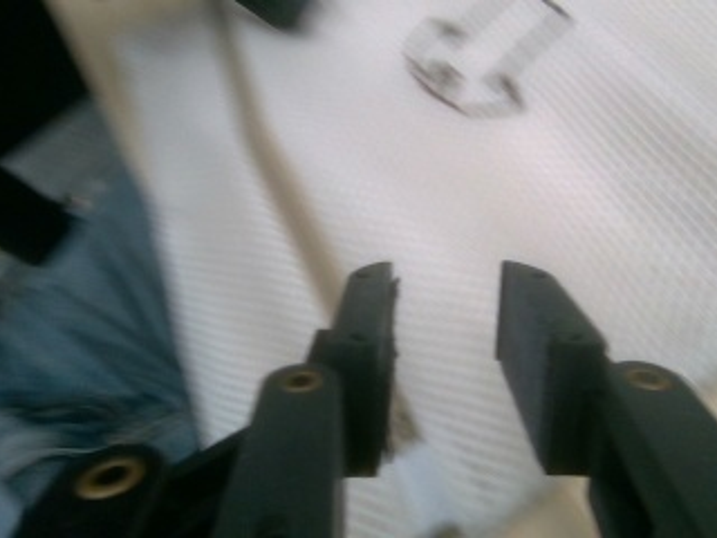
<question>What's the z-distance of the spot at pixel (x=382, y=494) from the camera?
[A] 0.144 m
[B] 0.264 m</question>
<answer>[A] 0.144 m</answer>
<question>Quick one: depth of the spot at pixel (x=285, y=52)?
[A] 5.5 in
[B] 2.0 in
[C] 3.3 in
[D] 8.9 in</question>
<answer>[D] 8.9 in</answer>
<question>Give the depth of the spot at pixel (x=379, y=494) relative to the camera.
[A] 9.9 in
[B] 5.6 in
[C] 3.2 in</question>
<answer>[B] 5.6 in</answer>
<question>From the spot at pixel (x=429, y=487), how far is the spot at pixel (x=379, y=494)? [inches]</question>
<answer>0.6 in</answer>
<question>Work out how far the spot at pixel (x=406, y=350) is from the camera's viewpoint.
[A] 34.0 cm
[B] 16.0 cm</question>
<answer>[B] 16.0 cm</answer>
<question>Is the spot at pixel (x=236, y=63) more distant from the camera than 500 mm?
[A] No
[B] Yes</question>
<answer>[A] No</answer>
